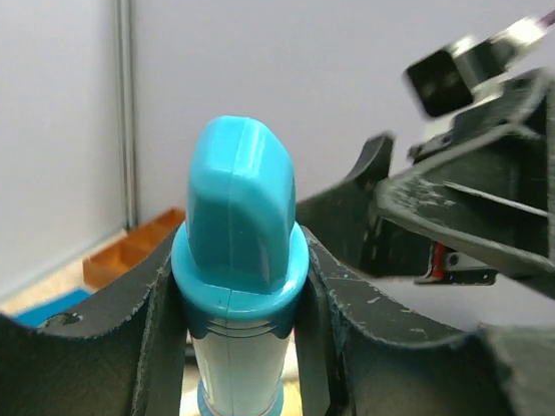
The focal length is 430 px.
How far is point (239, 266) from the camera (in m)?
0.090
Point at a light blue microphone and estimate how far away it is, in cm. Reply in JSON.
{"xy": [238, 244], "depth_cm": 8.5}
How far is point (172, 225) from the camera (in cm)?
90.4
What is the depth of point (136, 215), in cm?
100.1
